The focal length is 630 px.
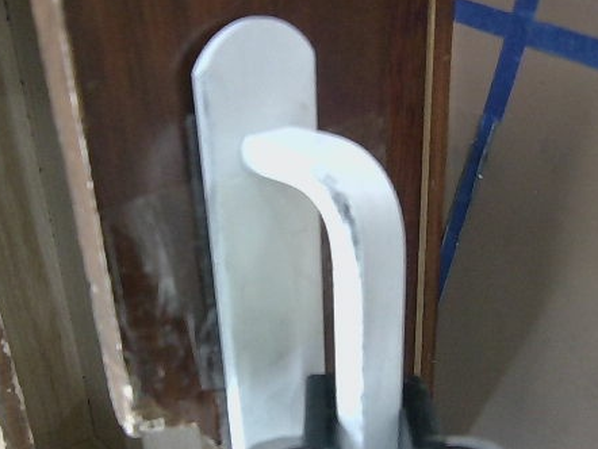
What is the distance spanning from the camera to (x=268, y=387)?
144 mm

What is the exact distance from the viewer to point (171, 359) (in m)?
0.131

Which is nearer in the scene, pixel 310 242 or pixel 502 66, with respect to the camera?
pixel 310 242

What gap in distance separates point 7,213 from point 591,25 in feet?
0.887

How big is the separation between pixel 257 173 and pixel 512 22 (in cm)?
16.3

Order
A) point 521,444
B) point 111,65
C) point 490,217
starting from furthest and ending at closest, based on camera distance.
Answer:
point 521,444, point 490,217, point 111,65

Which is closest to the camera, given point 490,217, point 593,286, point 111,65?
point 111,65

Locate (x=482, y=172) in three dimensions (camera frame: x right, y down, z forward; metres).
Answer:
(0.079, -0.022, 0.273)

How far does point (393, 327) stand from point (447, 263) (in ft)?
0.614

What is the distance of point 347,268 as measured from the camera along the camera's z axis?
113 mm

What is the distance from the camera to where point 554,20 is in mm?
231

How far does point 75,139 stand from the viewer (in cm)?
10.9

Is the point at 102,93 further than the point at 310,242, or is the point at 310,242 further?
the point at 310,242

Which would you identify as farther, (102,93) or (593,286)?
(593,286)

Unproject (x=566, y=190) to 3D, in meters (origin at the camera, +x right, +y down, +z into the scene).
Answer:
(0.105, -0.014, 0.245)

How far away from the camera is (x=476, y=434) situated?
1.039 feet

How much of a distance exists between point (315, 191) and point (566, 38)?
6.42 inches

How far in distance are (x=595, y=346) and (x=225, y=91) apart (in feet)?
0.667

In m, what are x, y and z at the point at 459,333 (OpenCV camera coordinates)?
(0.079, 0.053, 0.306)

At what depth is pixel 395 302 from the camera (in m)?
0.120

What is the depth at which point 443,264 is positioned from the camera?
0.302m

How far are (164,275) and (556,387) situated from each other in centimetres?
21.2

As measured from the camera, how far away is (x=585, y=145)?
235mm
